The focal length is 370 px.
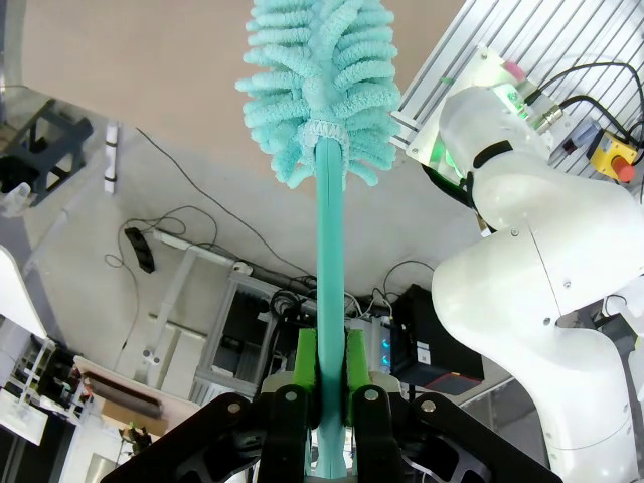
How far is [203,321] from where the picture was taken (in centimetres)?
255.6

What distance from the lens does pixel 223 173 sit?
1.607m

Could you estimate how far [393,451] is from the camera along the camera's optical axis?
79mm

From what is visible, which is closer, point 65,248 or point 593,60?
point 593,60

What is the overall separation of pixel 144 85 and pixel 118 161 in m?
1.407

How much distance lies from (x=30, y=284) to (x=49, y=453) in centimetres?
370.9

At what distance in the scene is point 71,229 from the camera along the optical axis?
6.585 feet

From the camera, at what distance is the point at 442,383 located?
6.038 ft

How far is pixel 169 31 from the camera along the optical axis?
386 millimetres

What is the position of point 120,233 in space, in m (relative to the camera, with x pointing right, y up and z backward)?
(-1.256, 0.086, -1.981)

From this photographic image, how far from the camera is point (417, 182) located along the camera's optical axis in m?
1.524

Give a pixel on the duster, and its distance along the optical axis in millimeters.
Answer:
(320, 70), 133 millimeters

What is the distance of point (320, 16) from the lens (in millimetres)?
135

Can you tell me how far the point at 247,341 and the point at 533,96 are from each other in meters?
2.053

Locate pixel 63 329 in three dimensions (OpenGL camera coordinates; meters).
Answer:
(-2.893, -0.896, -3.220)

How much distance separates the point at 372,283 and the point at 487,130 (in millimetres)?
1604

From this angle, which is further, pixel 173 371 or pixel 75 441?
pixel 75 441

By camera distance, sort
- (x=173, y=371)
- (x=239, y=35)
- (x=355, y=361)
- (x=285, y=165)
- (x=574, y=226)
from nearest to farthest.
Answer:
1. (x=355, y=361)
2. (x=285, y=165)
3. (x=574, y=226)
4. (x=239, y=35)
5. (x=173, y=371)
